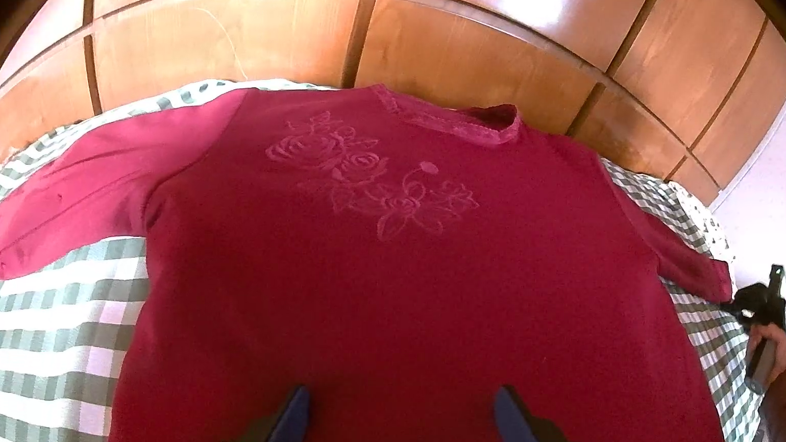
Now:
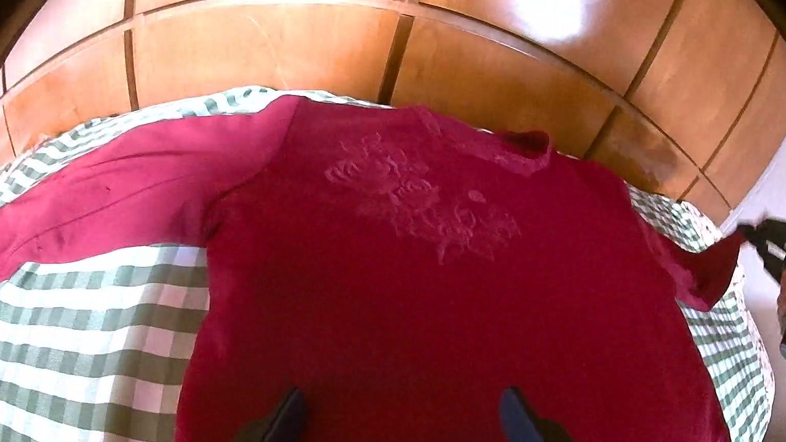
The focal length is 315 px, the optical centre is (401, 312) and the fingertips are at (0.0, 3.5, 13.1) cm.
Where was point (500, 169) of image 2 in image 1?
[459, 141]
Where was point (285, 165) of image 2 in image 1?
[226, 148]
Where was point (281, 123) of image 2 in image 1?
[227, 109]
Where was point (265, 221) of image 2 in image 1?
[202, 204]
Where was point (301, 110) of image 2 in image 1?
[252, 96]
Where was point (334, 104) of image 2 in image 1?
[289, 90]
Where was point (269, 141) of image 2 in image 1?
[212, 127]
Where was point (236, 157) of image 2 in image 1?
[177, 146]
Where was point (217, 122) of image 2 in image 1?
[164, 117]
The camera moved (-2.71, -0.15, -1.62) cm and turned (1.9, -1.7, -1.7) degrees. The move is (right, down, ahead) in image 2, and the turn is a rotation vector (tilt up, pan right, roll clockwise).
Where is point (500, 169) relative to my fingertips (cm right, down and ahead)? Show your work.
In image 1: (459, 141)
Lens distortion: too large to triangulate
Estimated depth ≈ 24.1 cm
Right of the camera ≈ 8.6 cm
Down from the camera ≈ -12.2 cm
From the fingertips = (right, down, depth) - fingertips = (8.6, -12.2, 24.1) - (0.0, 3.5, 13.1) = (8.6, -15.7, 11.0) cm
Between the fingers? no
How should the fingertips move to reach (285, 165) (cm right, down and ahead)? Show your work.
In image 1: (226, 148)
Lens distortion: too large to triangulate
Estimated depth ≈ 18.4 cm
Right of the camera ≈ -7.7 cm
Down from the camera ≈ -9.8 cm
From the fingertips = (right, down, depth) - fingertips = (-7.7, -9.8, 18.4) - (0.0, 3.5, 13.1) = (-7.7, -13.3, 5.3) cm
Between the fingers? no
